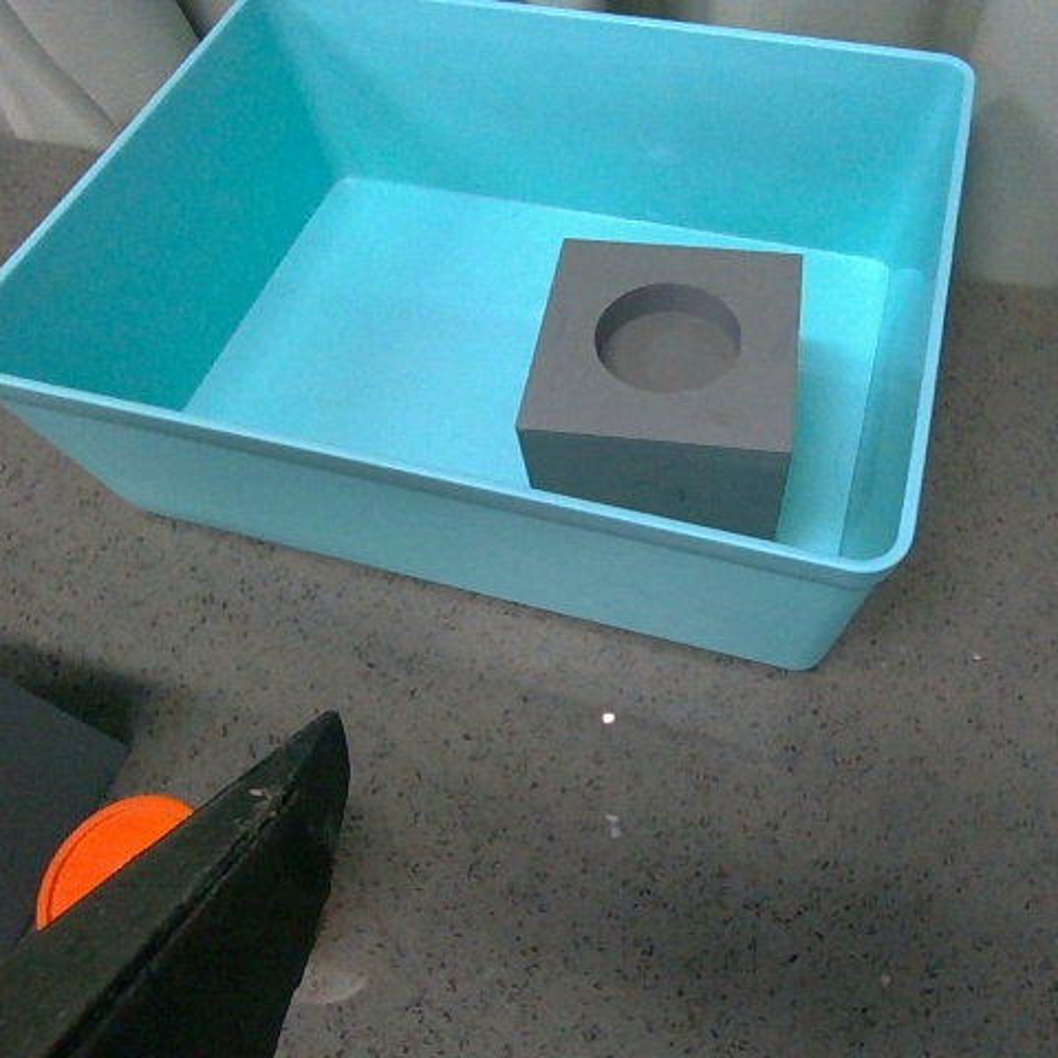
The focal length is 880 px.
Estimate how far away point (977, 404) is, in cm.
38.4
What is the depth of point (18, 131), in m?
0.522
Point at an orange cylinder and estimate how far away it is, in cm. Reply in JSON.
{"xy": [100, 847], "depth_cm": 22.8}
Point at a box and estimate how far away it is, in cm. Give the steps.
Location: (466, 532)
Endpoints: (19, 249), (937, 372)
Size in pixels = sqrt((937 - 19)^2 + (372 - 249)^2) = 926 px
Physical size ≈ 31.9 cm
Depth = focal length * physical size / size in pixels = 880 * 31.9 / 926 = 30.3 cm
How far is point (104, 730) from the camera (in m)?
0.328
